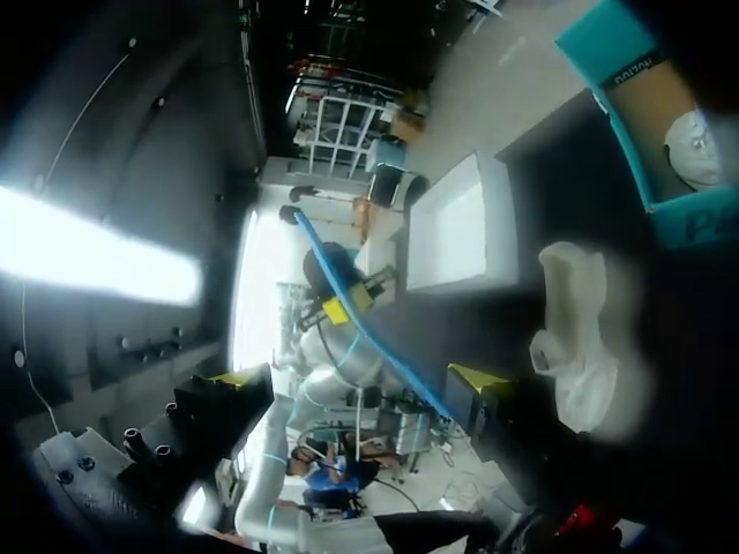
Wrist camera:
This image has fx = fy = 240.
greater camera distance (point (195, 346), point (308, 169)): Point (308, 169)
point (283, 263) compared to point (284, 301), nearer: Point (284, 301)
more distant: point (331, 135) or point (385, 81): Point (331, 135)
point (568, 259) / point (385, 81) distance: 12 ft
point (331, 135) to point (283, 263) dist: 8 ft
